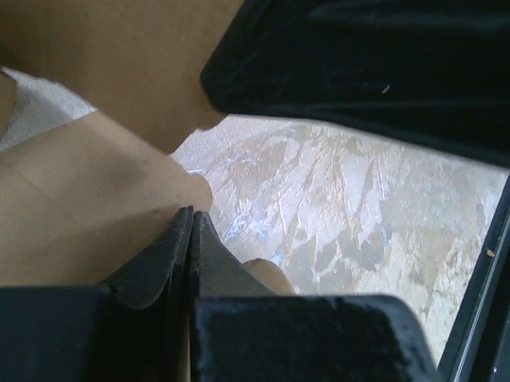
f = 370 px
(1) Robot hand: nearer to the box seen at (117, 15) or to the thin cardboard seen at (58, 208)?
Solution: the thin cardboard
